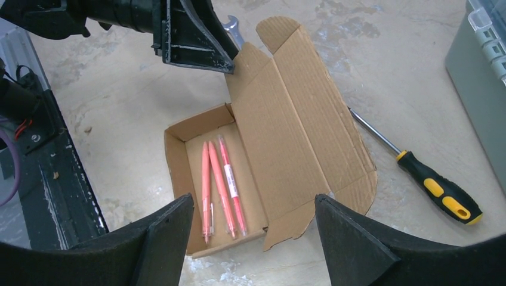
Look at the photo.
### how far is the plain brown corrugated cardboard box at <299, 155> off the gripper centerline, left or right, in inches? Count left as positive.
-1.7

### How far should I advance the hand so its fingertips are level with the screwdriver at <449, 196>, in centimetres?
7.1

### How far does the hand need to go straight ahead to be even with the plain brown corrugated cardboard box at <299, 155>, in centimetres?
8.8

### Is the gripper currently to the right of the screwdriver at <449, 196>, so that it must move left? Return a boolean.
false

